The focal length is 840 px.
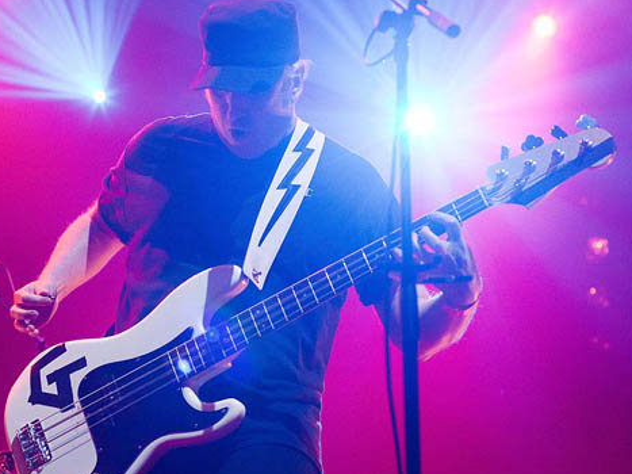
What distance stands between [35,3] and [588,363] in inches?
186

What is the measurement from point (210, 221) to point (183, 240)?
0.35ft

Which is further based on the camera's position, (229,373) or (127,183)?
(127,183)

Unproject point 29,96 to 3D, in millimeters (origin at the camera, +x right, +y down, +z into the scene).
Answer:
(-2201, -1074, 6362)

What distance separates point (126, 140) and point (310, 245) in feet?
12.5

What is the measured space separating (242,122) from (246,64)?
19cm

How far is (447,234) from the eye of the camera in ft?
7.80

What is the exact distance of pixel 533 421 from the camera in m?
5.31

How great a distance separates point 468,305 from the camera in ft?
8.08

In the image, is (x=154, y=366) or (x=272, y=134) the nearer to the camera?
(x=154, y=366)

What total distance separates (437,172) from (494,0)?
1186 millimetres

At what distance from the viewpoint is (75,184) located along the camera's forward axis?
6.15m

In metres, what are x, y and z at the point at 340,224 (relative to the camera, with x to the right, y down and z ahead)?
(0.08, -0.04, 2.73)

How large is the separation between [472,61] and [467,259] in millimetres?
3690

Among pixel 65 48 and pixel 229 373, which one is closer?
pixel 229 373

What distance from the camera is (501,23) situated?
18.6 ft

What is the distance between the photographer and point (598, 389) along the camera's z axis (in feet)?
17.1

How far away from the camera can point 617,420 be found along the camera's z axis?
5123 mm

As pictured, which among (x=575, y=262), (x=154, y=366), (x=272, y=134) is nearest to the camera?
(x=154, y=366)

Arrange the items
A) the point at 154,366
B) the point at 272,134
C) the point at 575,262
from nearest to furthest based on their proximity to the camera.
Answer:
the point at 154,366 < the point at 272,134 < the point at 575,262

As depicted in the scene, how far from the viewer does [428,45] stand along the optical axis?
230 inches

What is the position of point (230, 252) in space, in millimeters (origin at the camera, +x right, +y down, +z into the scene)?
(-265, 48, 2588)

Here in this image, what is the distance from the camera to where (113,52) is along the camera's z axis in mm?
6335
